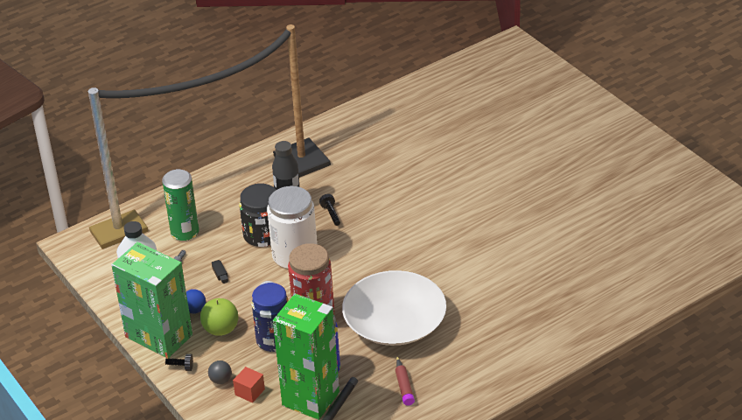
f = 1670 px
depth from camera for the ball at (195, 300)
(in meters) No need to be exact. Leave out the unit.
=> 2.9
In this picture, how far from the camera is the jar at (311, 273) in meters? No need to be exact. Leave out the unit.
=> 2.8
Estimate the camera's range to the bolt at (328, 205). (in meters) No need to be exact. Leave out the unit.
=> 3.1
Estimate how far from the lens the box at (152, 299) is. (in meters) No need to be exact. Leave out the unit.
=> 2.8
What's the z-distance of the spot at pixel (441, 306) from the camera in meters? No need to be exact. Leave out the unit.
=> 2.9
